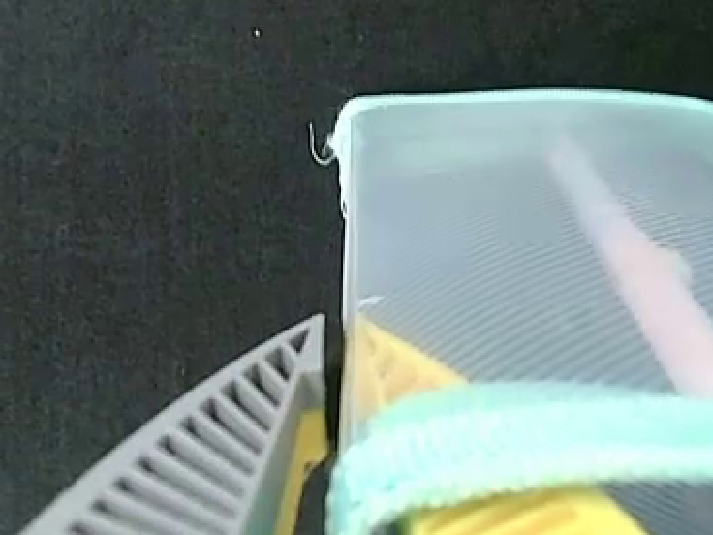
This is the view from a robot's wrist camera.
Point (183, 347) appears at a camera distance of 11.1 inches.
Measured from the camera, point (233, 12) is 10.9 inches away.
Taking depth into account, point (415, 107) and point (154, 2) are 3.5 inches apart.
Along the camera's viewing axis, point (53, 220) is 11.1 inches out.
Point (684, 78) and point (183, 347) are 7.1 inches apart.
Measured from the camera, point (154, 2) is 11.0 inches away.
